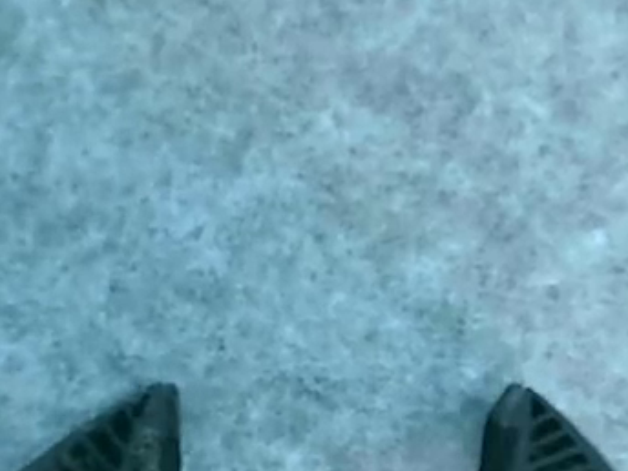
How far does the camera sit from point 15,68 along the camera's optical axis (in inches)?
4.29

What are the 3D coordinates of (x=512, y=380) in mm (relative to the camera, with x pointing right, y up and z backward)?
(29, -21, -124)

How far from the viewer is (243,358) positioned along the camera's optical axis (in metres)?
0.118

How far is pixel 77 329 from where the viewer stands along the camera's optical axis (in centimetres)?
11.3

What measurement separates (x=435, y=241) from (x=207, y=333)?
0.035 meters

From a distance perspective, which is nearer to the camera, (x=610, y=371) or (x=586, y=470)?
(x=586, y=470)

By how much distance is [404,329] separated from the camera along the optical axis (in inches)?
4.76

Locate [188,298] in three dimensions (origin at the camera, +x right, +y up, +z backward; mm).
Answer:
(-18, -9, -116)

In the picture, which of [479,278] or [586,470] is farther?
[479,278]

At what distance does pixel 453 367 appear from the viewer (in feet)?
0.402

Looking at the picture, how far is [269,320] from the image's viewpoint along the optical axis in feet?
0.386

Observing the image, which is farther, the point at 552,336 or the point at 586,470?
the point at 552,336

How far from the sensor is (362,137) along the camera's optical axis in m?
0.118

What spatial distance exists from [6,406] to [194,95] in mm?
51

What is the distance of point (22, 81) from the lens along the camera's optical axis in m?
0.109

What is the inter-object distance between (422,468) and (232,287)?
0.039 metres

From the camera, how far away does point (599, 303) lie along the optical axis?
12.5 centimetres

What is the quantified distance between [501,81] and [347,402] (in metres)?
0.051

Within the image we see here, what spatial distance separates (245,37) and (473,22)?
0.032m

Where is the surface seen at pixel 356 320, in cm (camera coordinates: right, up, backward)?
(0.6, -1.2, -12.0)

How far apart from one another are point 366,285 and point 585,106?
0.133ft
